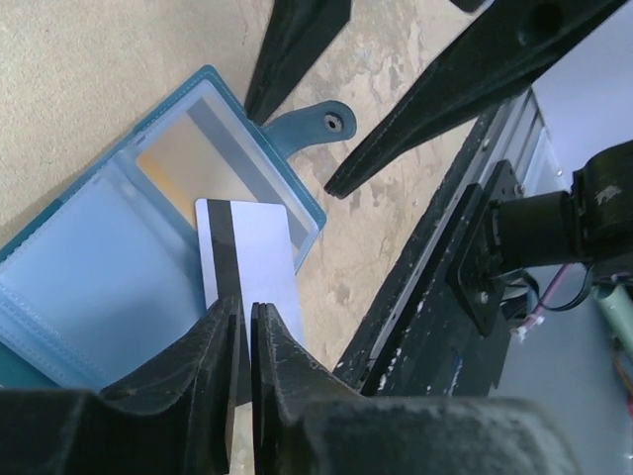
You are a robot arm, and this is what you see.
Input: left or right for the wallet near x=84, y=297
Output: Left
